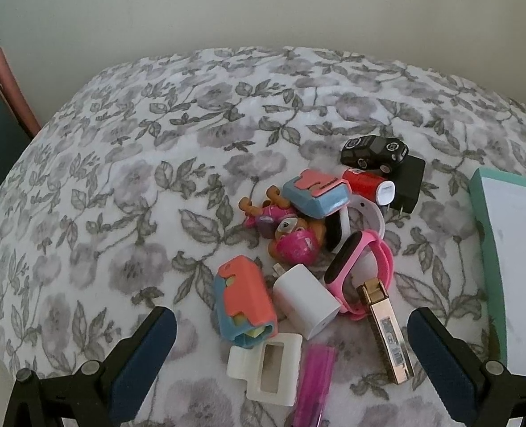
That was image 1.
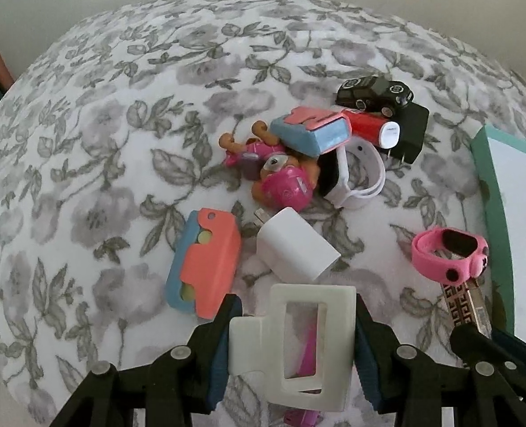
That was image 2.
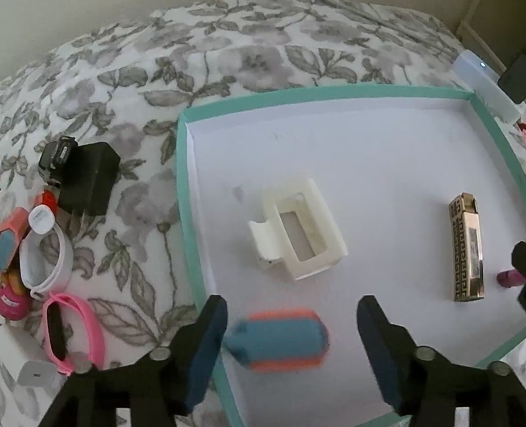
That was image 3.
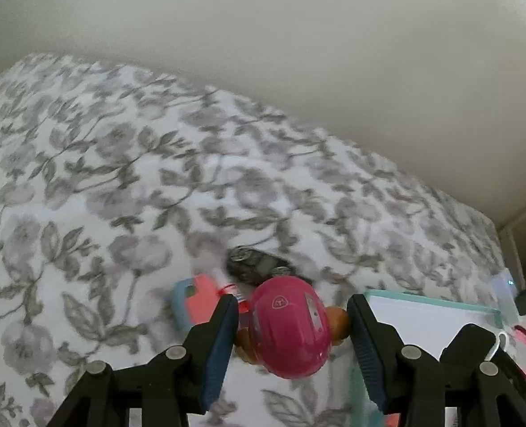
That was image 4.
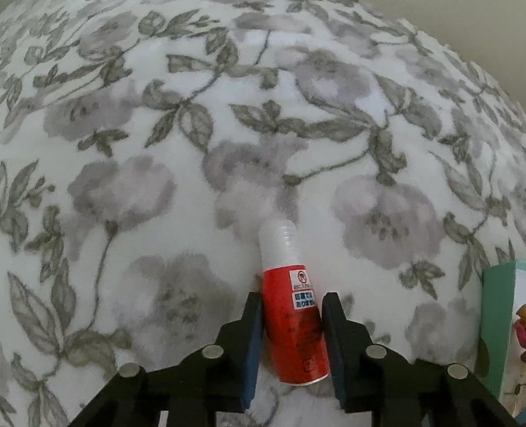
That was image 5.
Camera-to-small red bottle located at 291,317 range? Roughly 0.107 meters.
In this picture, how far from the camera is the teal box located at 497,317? Roughly 0.116 meters.
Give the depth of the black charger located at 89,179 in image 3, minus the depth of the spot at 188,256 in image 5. 0.044 meters.
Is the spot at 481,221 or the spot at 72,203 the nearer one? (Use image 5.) The spot at 72,203.
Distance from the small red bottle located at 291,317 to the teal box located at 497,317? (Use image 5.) Roughly 0.138 meters.
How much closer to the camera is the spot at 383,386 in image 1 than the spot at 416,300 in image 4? 0.126 meters.
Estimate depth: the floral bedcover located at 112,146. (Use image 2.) Roughly 0.243 meters.
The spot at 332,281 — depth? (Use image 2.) Roughly 0.176 meters.
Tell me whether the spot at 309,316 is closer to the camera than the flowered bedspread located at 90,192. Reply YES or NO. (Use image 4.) YES.
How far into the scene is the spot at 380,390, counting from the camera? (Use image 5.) Roughly 0.060 meters.
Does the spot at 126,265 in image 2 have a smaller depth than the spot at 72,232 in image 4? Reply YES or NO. YES.
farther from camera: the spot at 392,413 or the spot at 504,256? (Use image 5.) The spot at 504,256.
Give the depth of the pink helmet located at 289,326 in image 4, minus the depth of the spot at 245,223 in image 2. -0.111 meters.
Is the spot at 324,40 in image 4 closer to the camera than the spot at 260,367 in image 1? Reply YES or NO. NO.
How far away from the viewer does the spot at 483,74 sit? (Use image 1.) Roughly 0.362 meters.
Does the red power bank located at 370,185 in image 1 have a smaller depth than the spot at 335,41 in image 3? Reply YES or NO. YES.
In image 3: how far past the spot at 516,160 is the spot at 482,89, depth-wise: Roughly 0.067 meters.
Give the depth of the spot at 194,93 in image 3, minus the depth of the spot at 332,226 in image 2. 0.042 meters.
